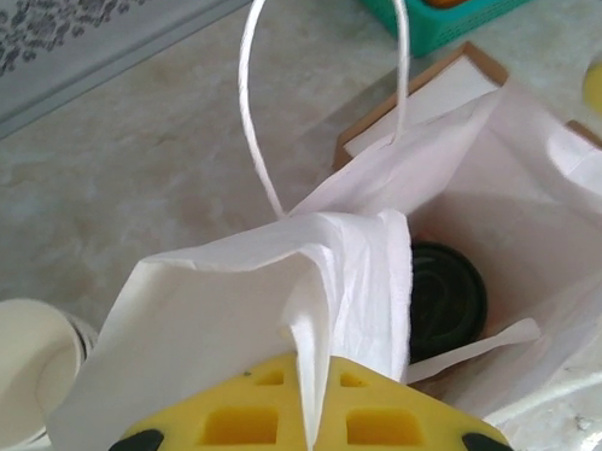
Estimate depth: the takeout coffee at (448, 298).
13.3 inches
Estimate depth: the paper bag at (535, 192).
11.3 inches
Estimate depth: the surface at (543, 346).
9.9 inches
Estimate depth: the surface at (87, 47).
22.1 inches
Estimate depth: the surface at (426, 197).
14.0 inches
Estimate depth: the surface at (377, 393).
3.0 inches
